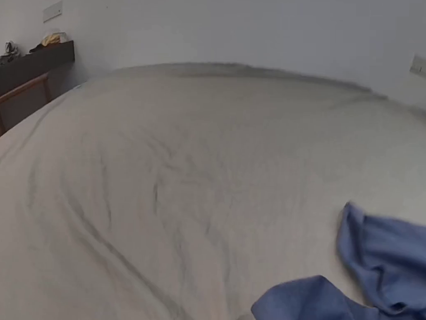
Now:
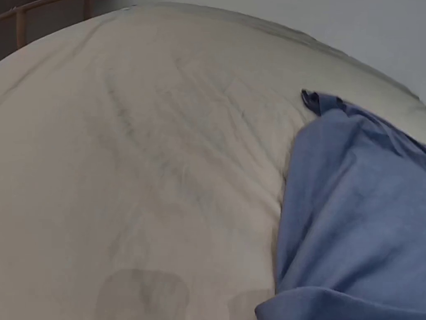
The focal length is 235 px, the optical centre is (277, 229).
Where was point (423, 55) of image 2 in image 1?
[360, 46]
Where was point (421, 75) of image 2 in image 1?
[366, 67]
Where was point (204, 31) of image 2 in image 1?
[131, 91]
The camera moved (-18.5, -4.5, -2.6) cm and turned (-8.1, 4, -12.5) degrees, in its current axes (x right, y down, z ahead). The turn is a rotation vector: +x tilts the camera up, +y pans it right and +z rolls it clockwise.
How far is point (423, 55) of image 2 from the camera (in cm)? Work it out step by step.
Match in image 1: (360, 46)
Lens distortion: too large to triangulate
Estimated depth ~ 84.3 cm
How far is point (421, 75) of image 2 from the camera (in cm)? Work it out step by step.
Match in image 1: (366, 67)
Lens distortion: too large to triangulate
Estimated depth ~ 94.0 cm
